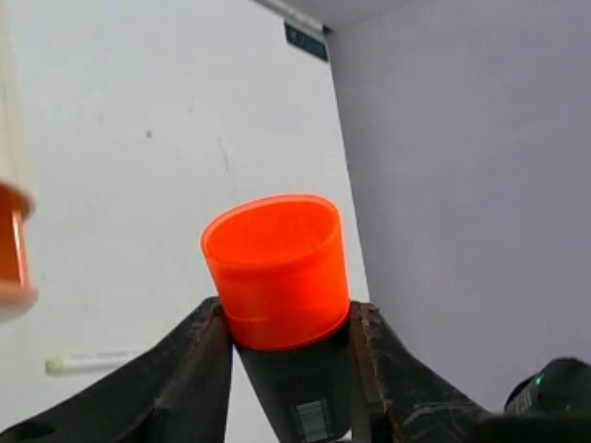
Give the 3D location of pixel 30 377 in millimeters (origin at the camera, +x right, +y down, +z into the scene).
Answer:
(-195, 115, 471)

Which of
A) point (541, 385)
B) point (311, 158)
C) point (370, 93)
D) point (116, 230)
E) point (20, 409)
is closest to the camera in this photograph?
point (541, 385)

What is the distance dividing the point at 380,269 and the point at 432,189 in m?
0.142

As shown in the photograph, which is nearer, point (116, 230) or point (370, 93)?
point (116, 230)

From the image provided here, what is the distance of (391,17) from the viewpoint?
98.5 centimetres

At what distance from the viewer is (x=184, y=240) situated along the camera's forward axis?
637 millimetres

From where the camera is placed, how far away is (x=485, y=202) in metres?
0.881

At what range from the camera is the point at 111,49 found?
614mm

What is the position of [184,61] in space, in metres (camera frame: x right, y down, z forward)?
(-0.119, -0.173, 0.700)

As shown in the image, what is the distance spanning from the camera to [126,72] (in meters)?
0.623

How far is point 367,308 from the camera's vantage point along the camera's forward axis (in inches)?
5.30

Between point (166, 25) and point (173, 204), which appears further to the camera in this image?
point (166, 25)

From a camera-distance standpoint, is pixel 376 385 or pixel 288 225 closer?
pixel 376 385

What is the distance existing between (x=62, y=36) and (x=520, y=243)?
611 mm

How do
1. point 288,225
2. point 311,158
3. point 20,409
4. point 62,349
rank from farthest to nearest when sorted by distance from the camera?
point 311,158 > point 62,349 > point 20,409 > point 288,225

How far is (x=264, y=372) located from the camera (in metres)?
0.141

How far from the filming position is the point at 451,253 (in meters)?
0.902

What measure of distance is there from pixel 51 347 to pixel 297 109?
48.9cm

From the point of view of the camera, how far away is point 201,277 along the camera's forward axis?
0.642 m

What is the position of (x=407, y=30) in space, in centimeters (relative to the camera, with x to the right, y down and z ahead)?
(17.0, -28.8, 96.7)

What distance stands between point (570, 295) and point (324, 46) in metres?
0.504

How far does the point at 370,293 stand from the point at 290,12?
1.401ft

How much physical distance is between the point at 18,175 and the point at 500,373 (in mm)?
754
